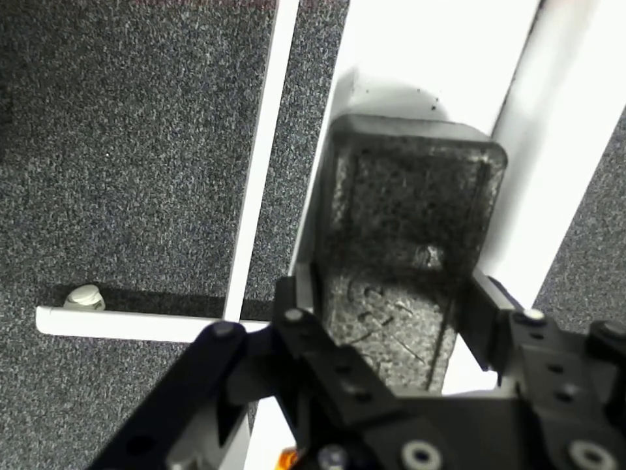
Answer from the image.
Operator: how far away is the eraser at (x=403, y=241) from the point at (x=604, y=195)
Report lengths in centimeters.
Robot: 127.6 centimeters
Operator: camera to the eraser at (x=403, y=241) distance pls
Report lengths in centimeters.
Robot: 14.3 centimeters
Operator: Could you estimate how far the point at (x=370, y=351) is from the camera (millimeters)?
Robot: 155 millimeters
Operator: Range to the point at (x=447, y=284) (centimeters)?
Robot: 14.9 centimeters
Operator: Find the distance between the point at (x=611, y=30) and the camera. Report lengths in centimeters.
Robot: 14.4 centimeters
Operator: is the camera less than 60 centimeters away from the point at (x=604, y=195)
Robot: no
